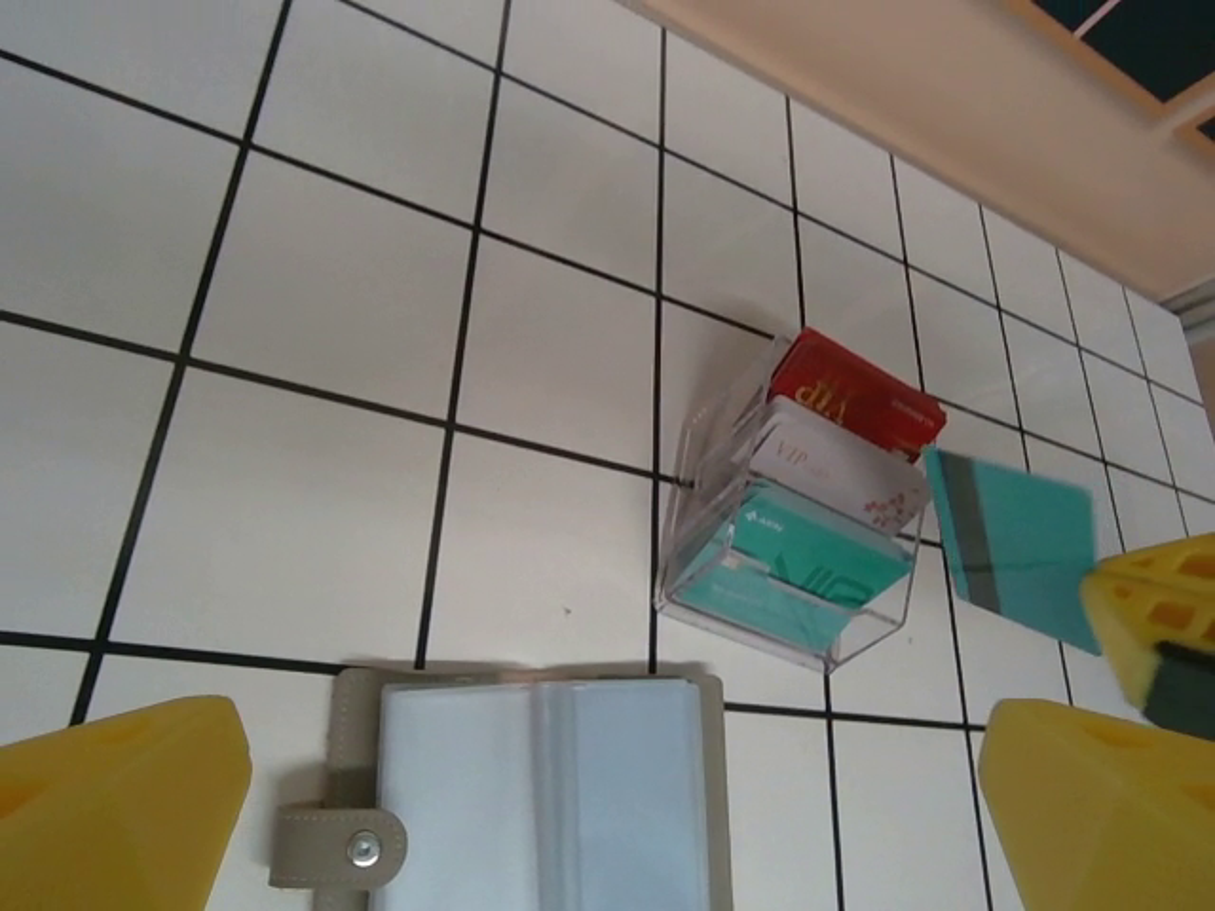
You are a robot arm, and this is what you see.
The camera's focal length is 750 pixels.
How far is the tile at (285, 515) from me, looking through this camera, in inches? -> 10.4 in
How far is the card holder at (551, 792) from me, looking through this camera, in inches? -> 10.7 in
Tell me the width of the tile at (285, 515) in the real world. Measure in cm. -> 9.3 cm
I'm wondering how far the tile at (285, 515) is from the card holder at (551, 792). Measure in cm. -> 13.8 cm
